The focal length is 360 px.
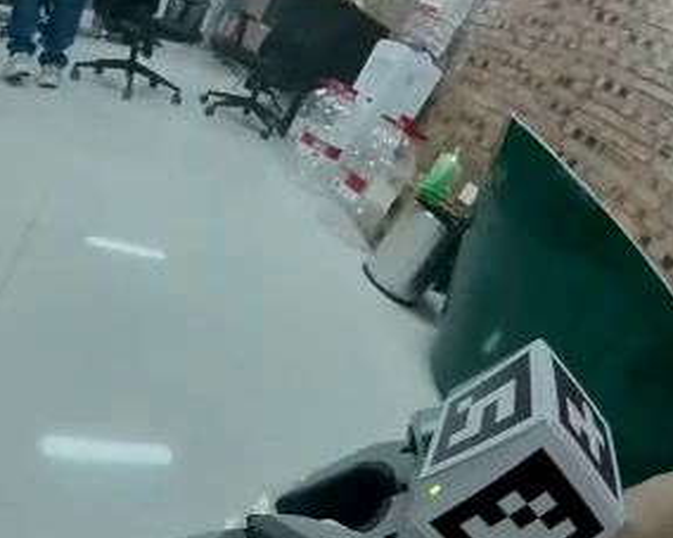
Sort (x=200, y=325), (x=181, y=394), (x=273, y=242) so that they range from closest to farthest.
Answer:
(x=181, y=394) < (x=200, y=325) < (x=273, y=242)

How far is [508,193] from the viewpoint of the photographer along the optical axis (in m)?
0.802

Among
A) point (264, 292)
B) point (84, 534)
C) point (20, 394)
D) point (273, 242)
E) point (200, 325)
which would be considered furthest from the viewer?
point (273, 242)

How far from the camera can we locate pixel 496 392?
0.520ft

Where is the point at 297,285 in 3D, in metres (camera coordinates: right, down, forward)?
(-0.101, 0.043, 0.951)

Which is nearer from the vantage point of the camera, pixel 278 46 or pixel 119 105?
pixel 119 105

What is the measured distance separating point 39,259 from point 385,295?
0.990m

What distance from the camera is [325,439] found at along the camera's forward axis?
1.927ft

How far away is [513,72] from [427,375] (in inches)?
57.23

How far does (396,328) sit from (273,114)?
1800 mm

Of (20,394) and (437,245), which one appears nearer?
(20,394)

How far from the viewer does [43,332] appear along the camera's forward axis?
1.363ft

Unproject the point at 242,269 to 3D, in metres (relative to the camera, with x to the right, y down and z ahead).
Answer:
(-0.229, -0.004, 0.872)

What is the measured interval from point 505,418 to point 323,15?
2.578 m

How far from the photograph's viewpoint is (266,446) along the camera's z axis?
0.504 m

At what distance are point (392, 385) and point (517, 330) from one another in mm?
302

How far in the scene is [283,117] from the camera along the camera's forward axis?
2.371 m

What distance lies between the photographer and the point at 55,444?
30.9cm

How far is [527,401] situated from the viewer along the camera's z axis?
0.131m

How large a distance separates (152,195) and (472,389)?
99.6 cm

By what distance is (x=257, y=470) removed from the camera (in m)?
0.460

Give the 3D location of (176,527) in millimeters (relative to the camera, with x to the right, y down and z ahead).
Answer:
(-177, 310, 327)

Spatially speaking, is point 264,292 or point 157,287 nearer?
point 157,287
